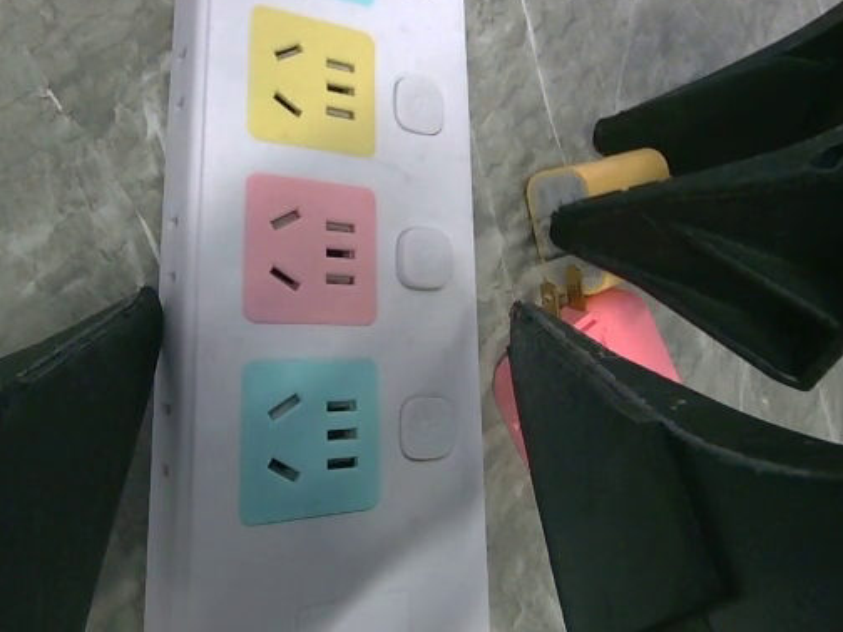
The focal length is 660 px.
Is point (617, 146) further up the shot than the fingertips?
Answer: yes
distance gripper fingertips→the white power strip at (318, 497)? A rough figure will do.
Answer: 0.04 m
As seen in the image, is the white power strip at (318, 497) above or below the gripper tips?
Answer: below
